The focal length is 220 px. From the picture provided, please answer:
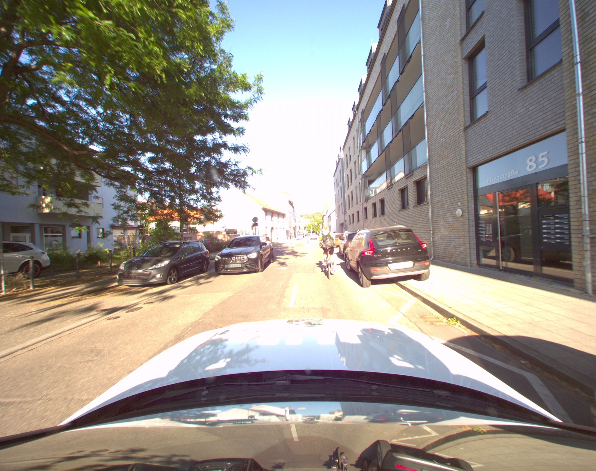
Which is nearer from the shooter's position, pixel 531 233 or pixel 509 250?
pixel 531 233

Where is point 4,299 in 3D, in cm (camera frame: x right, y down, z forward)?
(-819, 177, 613)

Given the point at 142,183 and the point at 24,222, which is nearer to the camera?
the point at 142,183

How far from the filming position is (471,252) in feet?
24.6

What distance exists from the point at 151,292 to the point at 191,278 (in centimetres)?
212

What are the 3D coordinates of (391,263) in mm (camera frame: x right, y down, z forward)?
(2228, 731, 5595)

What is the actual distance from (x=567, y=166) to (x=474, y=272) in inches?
127

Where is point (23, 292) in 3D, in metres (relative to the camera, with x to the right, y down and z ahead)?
(-8.49, 1.75, 6.79)

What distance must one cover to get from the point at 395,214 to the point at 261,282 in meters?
10.3

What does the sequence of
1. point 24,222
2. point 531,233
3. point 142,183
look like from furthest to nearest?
1. point 24,222
2. point 142,183
3. point 531,233

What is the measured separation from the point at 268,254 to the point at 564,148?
1031cm

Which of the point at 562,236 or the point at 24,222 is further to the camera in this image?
the point at 24,222

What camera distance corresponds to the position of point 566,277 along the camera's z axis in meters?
4.79

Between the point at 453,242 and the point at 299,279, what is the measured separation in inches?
233

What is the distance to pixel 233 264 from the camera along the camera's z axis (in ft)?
30.5

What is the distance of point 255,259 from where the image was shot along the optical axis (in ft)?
30.8

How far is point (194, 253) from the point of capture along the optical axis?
9.54 metres

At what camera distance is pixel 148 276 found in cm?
722

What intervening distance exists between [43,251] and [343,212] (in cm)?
3348

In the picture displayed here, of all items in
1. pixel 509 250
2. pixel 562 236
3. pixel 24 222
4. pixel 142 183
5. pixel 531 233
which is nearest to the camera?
pixel 562 236

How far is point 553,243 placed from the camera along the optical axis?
198 inches

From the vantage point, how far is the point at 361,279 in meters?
6.59

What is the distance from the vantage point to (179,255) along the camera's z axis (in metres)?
8.58
